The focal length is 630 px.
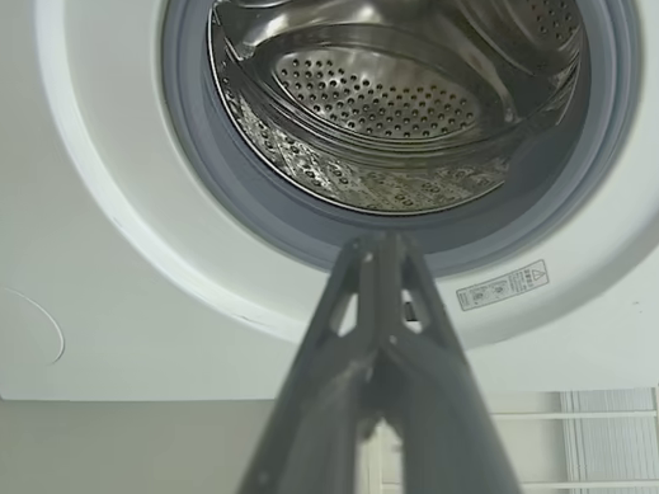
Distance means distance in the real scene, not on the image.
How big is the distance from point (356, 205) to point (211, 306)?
0.526 feet

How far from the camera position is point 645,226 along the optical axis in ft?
1.583

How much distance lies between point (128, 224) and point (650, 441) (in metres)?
2.021

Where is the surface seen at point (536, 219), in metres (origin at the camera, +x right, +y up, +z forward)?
(0.169, 0.023, 0.499)

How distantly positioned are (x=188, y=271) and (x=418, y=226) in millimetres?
210

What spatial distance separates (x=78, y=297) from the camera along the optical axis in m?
0.597

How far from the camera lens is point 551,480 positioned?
2069mm

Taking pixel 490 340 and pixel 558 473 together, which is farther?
pixel 558 473

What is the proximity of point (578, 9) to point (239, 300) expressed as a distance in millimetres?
377

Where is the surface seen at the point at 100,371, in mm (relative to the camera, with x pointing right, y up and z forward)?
(-231, -126, 658)

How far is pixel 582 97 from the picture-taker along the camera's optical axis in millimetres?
429

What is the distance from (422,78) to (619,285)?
43.9cm

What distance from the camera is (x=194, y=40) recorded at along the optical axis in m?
0.455

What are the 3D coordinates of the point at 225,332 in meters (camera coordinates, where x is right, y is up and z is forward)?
(-0.097, -0.079, 0.597)

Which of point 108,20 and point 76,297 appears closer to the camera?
point 108,20

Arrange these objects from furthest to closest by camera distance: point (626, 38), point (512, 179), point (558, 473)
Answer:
point (558, 473) → point (512, 179) → point (626, 38)

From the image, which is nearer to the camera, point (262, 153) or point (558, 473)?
point (262, 153)

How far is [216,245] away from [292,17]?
15.83 inches

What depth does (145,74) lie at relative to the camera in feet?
1.548

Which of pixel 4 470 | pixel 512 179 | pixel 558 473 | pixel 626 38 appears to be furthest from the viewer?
pixel 558 473

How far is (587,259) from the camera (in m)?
0.514

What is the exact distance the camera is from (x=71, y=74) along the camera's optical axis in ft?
1.564

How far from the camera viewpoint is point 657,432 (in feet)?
6.550
